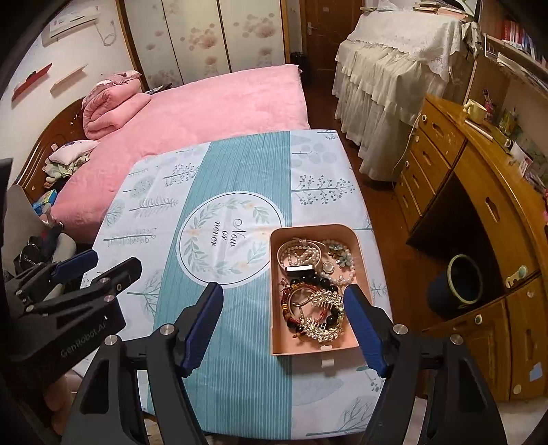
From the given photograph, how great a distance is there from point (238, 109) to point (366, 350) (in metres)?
1.17

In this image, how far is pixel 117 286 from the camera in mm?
111

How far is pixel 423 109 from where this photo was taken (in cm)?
68.9

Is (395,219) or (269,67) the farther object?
(269,67)

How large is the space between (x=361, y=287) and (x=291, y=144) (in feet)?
1.31

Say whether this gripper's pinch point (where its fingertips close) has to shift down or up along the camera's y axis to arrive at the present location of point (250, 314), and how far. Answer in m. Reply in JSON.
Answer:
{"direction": "down", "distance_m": 0.081}

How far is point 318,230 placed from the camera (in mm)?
327

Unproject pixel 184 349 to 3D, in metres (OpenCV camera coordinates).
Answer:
(-0.040, 0.047, 0.071)

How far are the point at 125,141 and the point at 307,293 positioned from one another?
4.885ft

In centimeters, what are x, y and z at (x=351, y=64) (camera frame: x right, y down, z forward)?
(57.3, -142.5, 124.3)

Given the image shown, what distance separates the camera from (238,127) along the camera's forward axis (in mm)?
835

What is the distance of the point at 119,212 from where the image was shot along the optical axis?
451mm

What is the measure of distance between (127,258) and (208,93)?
143.8 centimetres

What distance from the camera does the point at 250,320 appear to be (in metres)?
0.29

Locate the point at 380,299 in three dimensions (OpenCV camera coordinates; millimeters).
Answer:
(152, 99, 291)

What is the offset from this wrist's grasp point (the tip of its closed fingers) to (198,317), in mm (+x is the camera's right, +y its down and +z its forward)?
(-41, 2, -41)

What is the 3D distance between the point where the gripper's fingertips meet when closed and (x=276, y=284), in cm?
17.6

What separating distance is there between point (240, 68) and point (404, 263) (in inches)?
110.15

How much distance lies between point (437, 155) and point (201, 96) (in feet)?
5.08

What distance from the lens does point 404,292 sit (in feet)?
3.04

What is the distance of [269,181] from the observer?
1.460 feet

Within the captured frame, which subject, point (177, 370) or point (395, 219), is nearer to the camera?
point (177, 370)

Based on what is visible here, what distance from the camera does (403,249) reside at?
3.459 feet

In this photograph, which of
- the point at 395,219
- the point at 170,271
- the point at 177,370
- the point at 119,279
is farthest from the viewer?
the point at 395,219

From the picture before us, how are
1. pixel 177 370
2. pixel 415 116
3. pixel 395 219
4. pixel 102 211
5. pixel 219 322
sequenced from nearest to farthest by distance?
pixel 177 370, pixel 219 322, pixel 102 211, pixel 415 116, pixel 395 219

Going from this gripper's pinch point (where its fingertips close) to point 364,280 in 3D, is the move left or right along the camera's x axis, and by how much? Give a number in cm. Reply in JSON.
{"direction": "right", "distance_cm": 11.4}

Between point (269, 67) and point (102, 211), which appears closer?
point (102, 211)
